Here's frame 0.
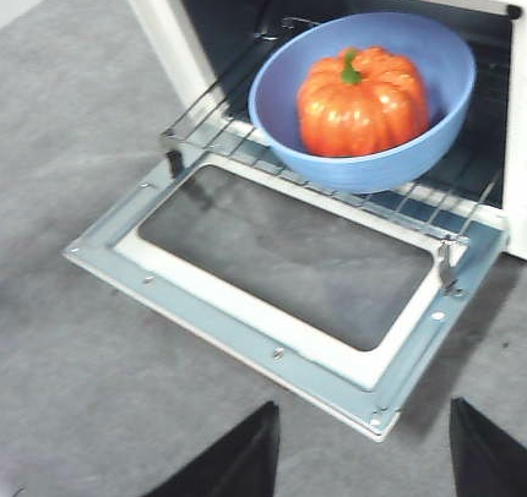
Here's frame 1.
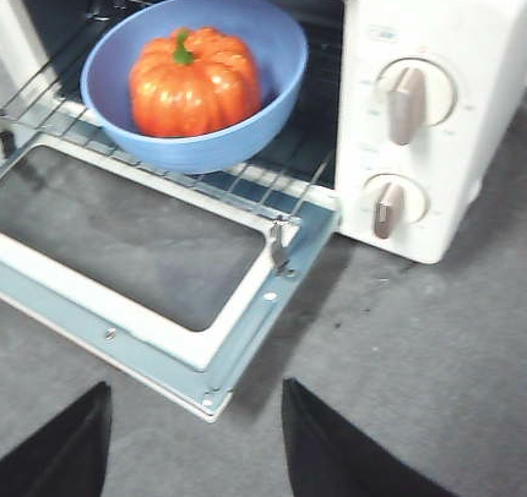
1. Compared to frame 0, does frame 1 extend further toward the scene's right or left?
Right.
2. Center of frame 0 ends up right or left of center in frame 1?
Left.
